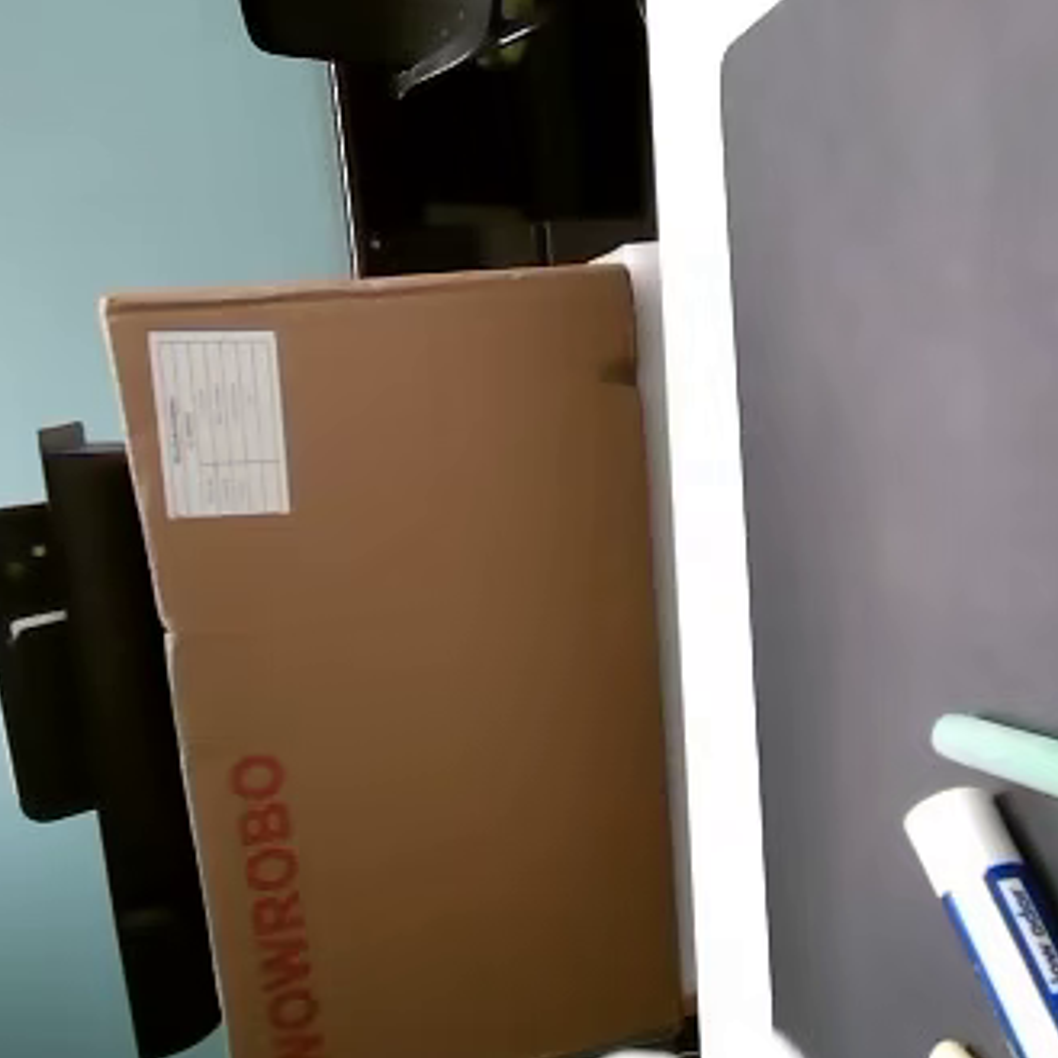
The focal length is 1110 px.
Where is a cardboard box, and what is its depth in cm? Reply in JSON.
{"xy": [390, 474], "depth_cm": 50.4}
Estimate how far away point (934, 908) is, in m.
0.265
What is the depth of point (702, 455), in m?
0.385
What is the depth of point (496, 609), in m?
0.530
